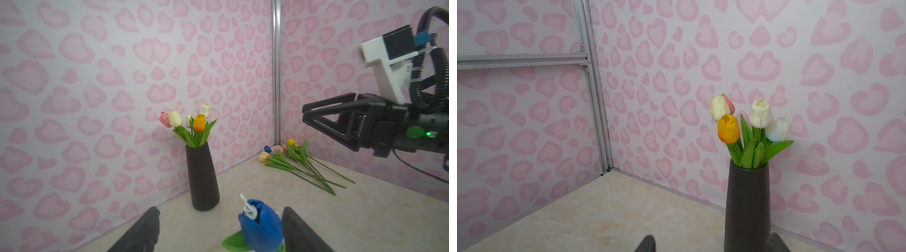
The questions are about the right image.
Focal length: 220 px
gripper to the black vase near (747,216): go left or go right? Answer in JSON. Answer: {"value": "right"}
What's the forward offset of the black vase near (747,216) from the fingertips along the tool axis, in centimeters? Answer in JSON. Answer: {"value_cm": 21.9}
